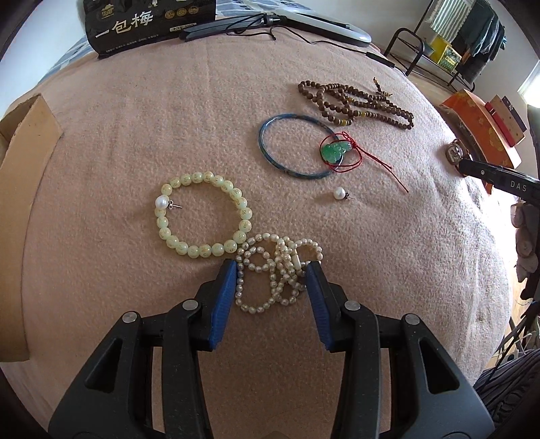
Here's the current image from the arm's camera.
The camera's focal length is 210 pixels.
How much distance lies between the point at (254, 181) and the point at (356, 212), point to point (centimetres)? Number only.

7.8

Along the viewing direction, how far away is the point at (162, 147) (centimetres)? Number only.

14.2

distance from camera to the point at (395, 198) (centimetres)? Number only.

16.0

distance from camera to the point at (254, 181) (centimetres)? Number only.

14.2

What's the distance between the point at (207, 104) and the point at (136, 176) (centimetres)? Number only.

9.1

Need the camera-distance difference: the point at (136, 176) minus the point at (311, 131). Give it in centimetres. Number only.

-4.2

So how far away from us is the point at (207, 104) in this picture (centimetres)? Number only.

16.7

